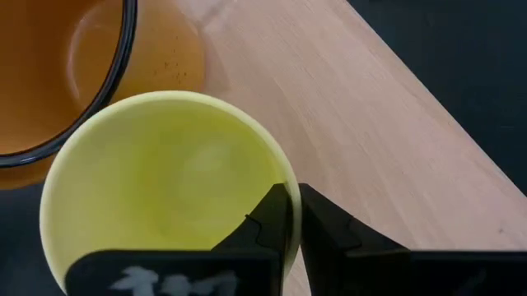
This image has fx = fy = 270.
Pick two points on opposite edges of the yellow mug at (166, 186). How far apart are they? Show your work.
True size ≈ 8.7 cm
Edges: (43, 195), (295, 177)
Apparent size = √((295 − 43)² + (195 − 177)²) = 253 px
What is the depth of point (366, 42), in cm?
16.4
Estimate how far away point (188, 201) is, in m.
0.143
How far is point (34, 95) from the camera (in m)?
0.155
